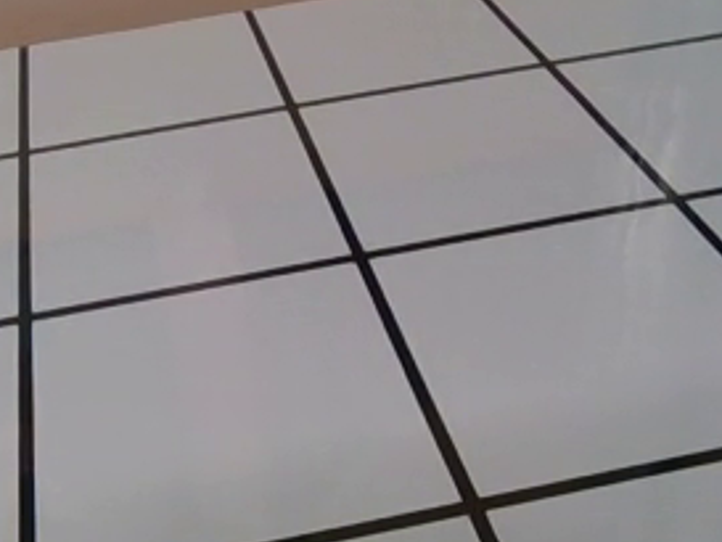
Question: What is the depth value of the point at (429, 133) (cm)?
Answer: 37.3 centimeters

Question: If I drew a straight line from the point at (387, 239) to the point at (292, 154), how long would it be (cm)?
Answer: 6.2 centimeters

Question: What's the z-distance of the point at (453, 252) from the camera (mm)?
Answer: 315 millimeters

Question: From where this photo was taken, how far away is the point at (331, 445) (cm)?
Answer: 25.2 centimeters

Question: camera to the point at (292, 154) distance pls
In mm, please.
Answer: 365 millimeters

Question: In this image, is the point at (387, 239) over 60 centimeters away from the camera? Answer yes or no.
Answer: no

